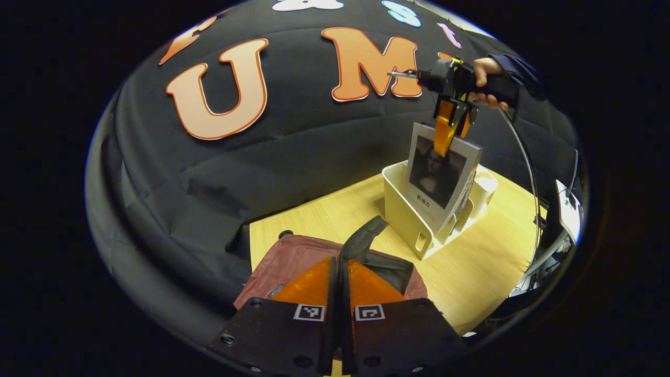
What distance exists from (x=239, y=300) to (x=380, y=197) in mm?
591

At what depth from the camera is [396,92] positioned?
44.8cm

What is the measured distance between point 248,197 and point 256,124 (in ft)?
0.942

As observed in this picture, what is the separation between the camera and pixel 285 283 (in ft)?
1.006

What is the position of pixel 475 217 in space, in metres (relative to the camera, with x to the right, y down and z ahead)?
(0.469, 0.093, 0.401)

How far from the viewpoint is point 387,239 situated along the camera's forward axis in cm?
47.0

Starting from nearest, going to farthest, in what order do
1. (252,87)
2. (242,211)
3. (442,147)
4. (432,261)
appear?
1. (442,147)
2. (252,87)
3. (432,261)
4. (242,211)

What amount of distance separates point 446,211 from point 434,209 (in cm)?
3.9

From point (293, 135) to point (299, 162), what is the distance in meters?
0.108

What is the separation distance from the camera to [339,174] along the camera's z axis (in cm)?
62.8

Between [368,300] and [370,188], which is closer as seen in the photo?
[368,300]

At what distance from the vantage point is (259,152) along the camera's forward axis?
1.455ft

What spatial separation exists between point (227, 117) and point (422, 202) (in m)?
0.557

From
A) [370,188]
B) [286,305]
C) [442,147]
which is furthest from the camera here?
[370,188]

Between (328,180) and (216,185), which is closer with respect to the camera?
(216,185)

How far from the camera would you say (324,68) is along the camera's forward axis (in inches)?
12.79

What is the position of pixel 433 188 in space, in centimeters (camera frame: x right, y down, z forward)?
(22.4, -0.9, 32.6)

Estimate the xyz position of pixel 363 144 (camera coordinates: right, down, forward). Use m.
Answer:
(0.109, -0.195, 0.569)

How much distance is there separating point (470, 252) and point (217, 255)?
79.6 centimetres

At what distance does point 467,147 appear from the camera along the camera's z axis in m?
0.207

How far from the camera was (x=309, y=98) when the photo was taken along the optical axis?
38.1cm

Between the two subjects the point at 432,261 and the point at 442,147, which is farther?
the point at 432,261

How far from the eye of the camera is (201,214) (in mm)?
450
